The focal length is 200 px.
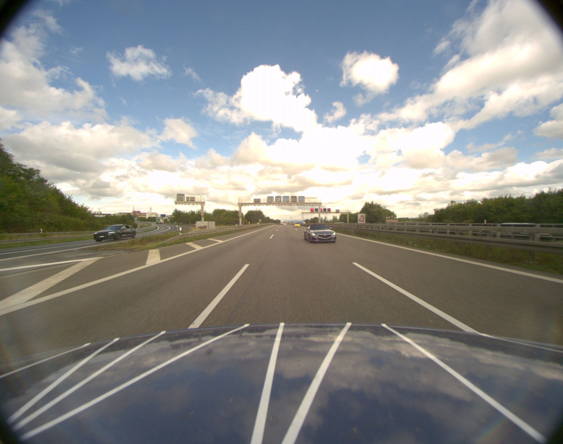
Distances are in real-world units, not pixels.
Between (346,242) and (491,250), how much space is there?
1187 centimetres

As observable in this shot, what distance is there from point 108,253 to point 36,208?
5607 centimetres

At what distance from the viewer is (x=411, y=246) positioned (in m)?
11.6

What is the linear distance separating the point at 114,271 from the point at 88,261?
161 inches

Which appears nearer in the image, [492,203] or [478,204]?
[492,203]

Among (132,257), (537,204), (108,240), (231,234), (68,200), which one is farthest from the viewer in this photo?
(68,200)

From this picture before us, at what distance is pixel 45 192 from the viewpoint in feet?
173

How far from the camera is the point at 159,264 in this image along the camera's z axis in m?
8.40

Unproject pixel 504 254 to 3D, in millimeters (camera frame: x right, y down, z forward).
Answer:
(3534, 481, 3143)

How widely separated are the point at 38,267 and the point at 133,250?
5.00 meters

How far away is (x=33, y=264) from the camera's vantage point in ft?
30.6

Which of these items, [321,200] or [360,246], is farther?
[321,200]

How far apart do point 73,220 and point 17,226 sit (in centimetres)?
1583

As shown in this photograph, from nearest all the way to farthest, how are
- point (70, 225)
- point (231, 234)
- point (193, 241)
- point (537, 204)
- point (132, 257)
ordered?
point (132, 257) → point (193, 241) → point (231, 234) → point (537, 204) → point (70, 225)

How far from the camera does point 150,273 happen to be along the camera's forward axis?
6.96m

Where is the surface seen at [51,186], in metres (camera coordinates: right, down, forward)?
(-68.53, -11.26, 58.58)

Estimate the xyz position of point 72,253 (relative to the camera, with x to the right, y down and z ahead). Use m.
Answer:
(-12.94, 1.83, 12.20)

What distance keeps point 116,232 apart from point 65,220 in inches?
1801

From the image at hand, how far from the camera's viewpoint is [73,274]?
731cm

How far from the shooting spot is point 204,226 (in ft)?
139

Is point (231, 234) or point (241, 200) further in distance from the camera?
point (241, 200)

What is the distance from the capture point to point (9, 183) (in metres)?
41.2

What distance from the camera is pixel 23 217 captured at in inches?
1500
